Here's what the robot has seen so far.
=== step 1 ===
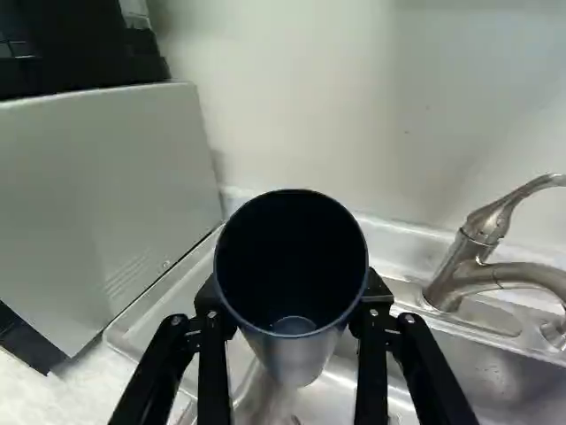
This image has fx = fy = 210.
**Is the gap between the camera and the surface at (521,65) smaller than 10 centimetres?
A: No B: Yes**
A

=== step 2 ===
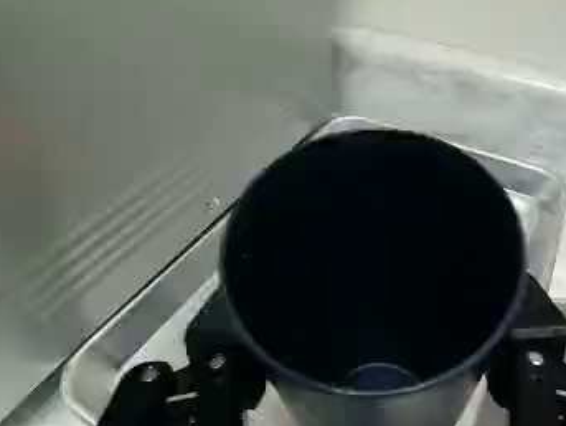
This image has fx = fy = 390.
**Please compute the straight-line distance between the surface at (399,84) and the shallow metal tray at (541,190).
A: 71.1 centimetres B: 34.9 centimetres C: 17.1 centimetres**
C

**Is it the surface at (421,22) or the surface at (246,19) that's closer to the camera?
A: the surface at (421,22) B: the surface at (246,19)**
B

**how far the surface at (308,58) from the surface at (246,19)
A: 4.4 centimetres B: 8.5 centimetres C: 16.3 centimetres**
B

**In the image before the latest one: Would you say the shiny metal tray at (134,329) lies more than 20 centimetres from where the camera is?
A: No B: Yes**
B

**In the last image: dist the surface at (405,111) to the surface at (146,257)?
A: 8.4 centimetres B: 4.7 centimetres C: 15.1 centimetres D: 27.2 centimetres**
D

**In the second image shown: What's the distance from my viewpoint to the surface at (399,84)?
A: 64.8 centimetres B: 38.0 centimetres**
B

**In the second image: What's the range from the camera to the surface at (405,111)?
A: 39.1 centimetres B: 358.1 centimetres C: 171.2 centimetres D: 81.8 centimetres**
A

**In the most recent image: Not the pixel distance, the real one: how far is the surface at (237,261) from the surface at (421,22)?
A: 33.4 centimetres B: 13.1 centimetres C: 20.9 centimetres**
A

